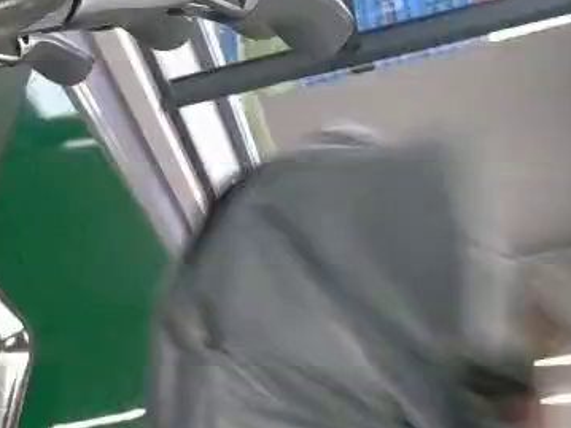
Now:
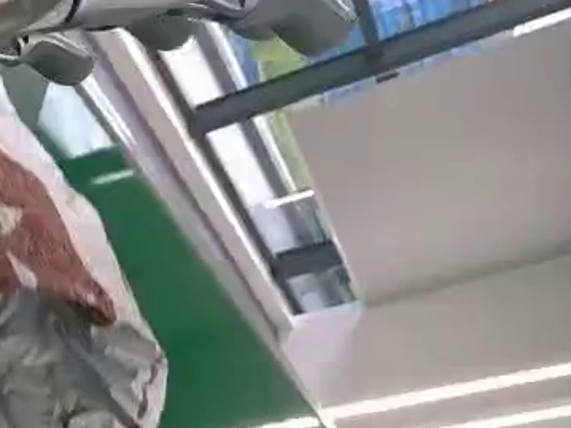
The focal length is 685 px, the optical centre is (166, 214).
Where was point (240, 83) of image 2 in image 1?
[219, 61]
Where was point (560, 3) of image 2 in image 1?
[537, 14]
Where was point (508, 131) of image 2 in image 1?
[472, 132]
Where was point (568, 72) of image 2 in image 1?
[536, 81]
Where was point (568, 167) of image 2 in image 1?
[525, 173]
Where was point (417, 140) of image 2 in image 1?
[385, 133]
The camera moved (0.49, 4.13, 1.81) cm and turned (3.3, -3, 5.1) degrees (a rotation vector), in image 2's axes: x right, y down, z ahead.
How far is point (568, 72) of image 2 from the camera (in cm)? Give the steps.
In image 1: (536, 81)
Lens distortion: small
With the camera's turn undone = (536, 81) rotated by (-3.3, 3, -5.1) degrees = (567, 84)
Shift in y = 84 − 72 = 12 px
Pixels from centre = 84 − 214 = -130 px
Depth = (focal length × move down − pixels from centre × move ahead) / shift = (685 × 4.13 − (-130) × 1.81) / 12 = (2829.05 − (-235.3)) / 12 = 3064.35 / 12 = 255.4 cm
